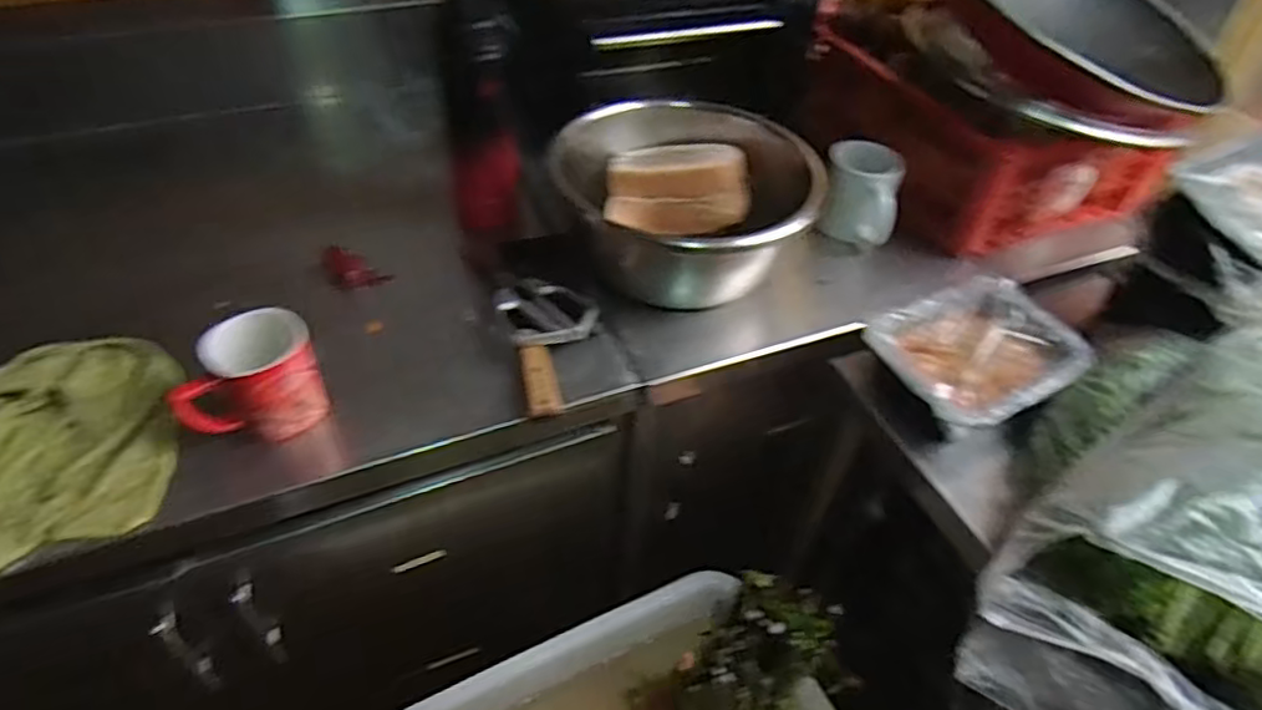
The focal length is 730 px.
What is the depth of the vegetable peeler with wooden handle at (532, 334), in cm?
72.5
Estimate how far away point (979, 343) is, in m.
0.708
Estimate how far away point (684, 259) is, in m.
0.773
